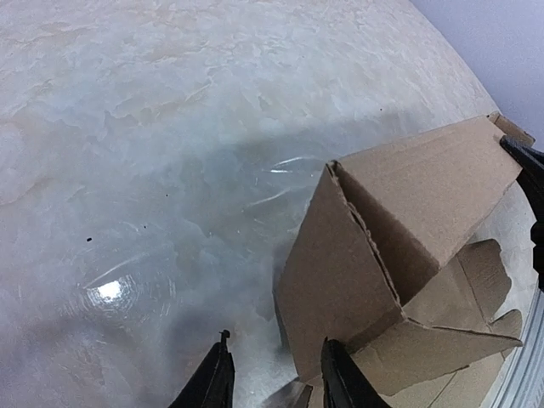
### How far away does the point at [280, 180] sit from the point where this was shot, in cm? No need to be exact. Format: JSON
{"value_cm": 19}

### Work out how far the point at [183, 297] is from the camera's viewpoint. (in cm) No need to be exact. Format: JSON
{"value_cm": 14}

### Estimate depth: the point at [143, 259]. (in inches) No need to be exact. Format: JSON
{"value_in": 6}

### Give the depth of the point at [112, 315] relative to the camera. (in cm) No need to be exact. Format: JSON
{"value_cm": 13}

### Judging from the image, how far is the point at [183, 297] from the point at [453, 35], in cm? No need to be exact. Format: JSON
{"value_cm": 73}

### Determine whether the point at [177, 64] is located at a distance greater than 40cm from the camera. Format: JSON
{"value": false}

